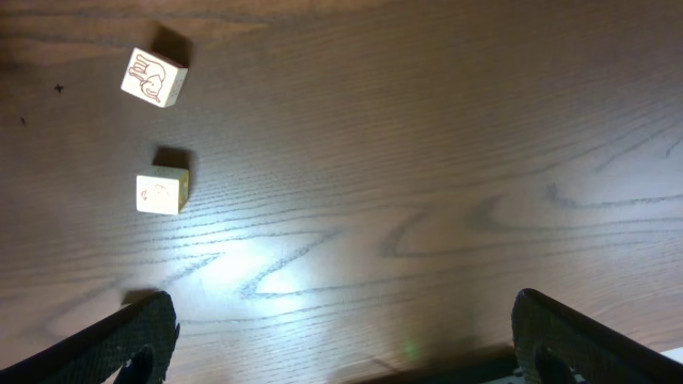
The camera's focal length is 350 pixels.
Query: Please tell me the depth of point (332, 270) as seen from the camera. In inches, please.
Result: about 13.3 inches
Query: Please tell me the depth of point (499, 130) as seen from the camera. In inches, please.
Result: about 12.4 inches
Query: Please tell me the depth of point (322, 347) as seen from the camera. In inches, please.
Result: about 14.4 inches
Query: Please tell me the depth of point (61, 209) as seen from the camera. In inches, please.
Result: about 11.2 inches
